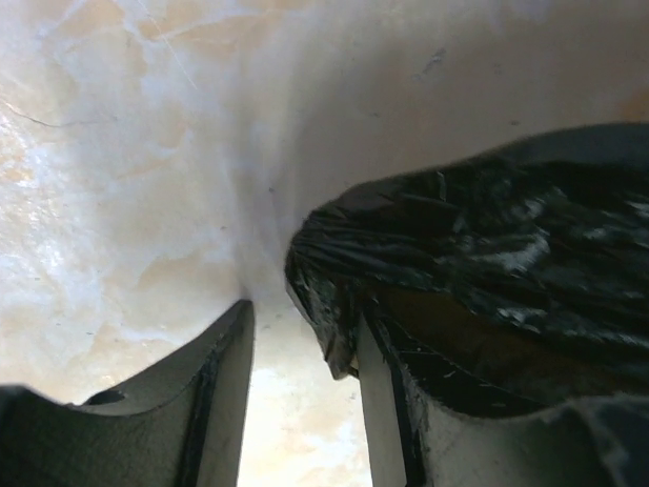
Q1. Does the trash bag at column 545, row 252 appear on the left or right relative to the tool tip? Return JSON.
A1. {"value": "right"}

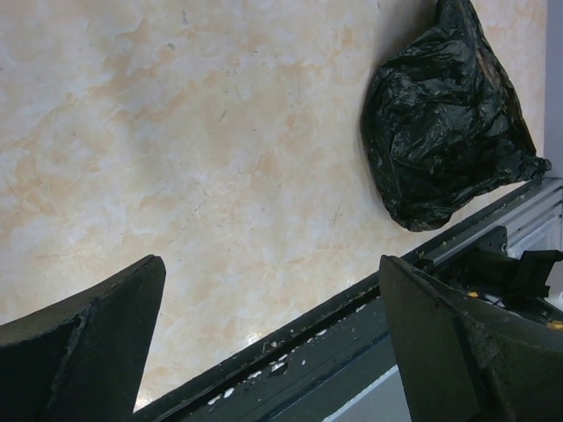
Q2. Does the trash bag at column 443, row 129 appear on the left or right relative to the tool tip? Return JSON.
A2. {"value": "right"}

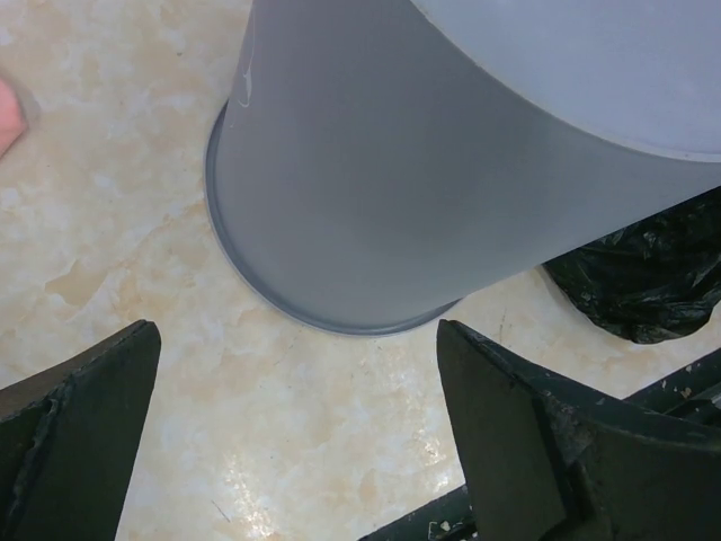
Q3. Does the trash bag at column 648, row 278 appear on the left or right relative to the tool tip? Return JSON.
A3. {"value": "right"}

